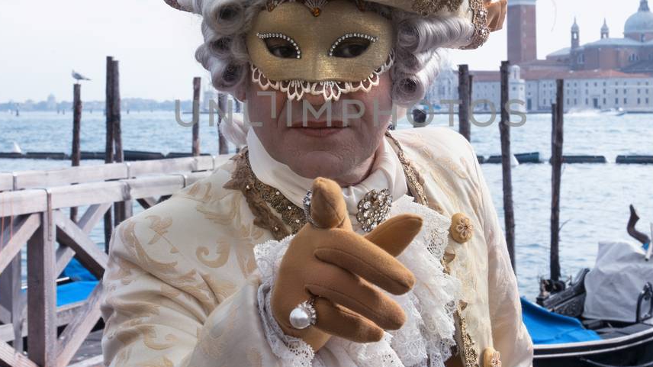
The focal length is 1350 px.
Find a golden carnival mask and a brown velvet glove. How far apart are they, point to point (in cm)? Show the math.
Golden carnival mask: at (319, 47), depth ~ 140.1 cm
Brown velvet glove: at (343, 273), depth ~ 115.6 cm
Gap in the image plane ~ 20.7 cm
Depth gap = 140.1 - 115.6 = 24.5 cm
Straight-line distance = sqrt(gap in the image plane**2 + depth gap**2) = sqrt(20.7**2 + 24.5**2) = 32.1 cm
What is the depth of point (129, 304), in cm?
135.0
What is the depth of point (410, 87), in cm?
150.9
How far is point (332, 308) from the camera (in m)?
1.165
